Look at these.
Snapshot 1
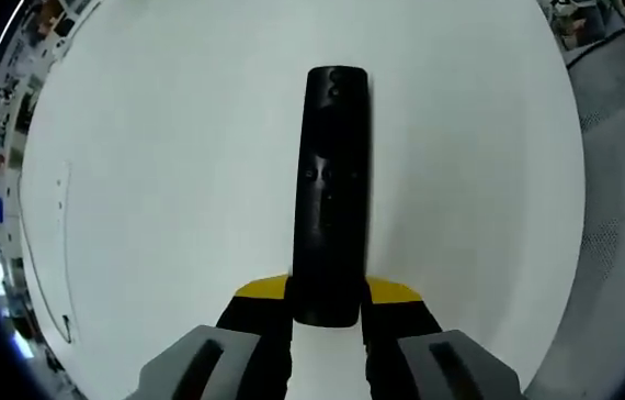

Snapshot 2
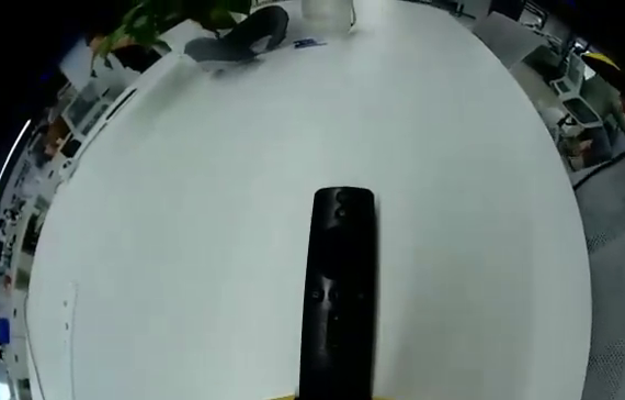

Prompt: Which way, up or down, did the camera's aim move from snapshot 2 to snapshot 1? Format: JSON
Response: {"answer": "down"}

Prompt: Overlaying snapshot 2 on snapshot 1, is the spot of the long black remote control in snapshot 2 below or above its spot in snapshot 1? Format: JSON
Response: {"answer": "below"}

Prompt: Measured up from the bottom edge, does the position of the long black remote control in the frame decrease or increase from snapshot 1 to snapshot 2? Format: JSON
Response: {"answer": "decrease"}

